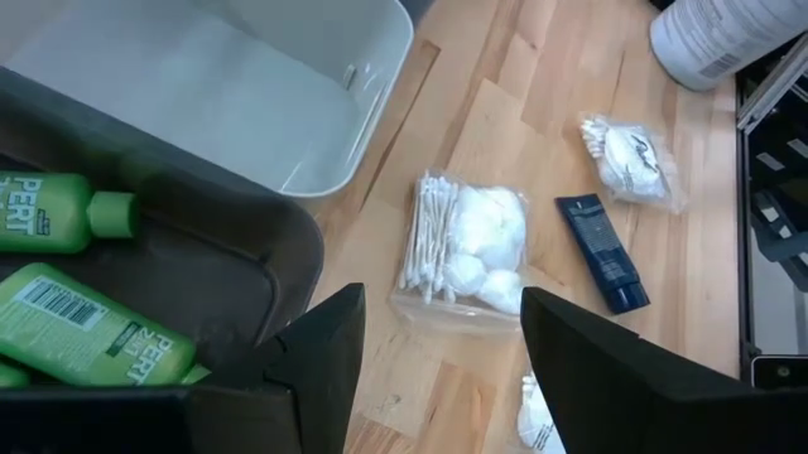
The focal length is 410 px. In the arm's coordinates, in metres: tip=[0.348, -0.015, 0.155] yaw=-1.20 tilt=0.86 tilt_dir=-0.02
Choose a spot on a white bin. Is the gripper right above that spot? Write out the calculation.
White bin: pixel (250, 80)
Going straight down, the gripper lands at: (322, 362)
Gap right in the picture ≈ -0.066 m
Gap up in the picture ≈ 0.173 m
Picture right, in the arm's axes = (cos(yaw), sin(yaw)) = (cos(-1.20), sin(-1.20)) = (0.362, -0.932)
Picture up, in the arm's axes = (-sin(yaw), cos(yaw)) = (0.932, 0.362)
Move = gap right · picture right + gap up · picture up = -0.066 · (0.362, -0.932) + 0.173 · (0.932, 0.362) = (0.137, 0.124) m
Target = tip + move = (0.348, -0.015) + (0.137, 0.124) = (0.485, 0.109) m
Distance to move = √(0.137² + 0.124²) = 0.185 m
Lined up (within 0.02 m)? 0.185 ≥ 0.02, so no
